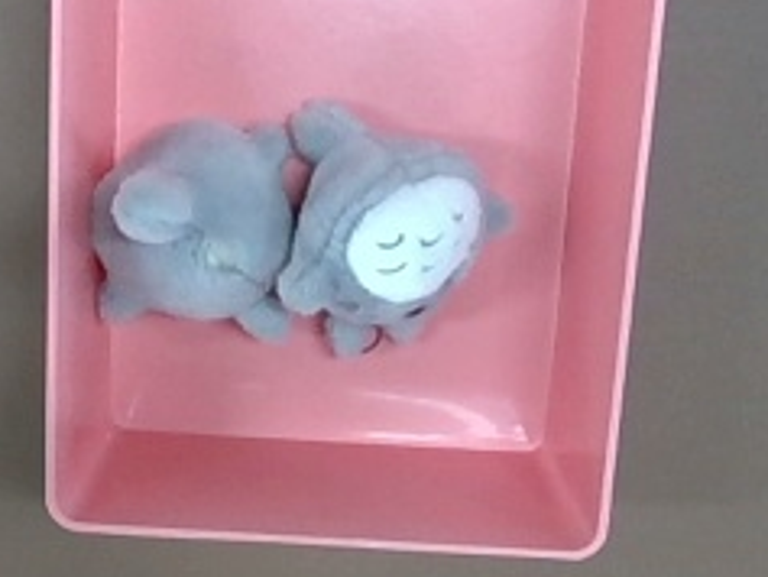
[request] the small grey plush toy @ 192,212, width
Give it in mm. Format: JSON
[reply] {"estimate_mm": 87}
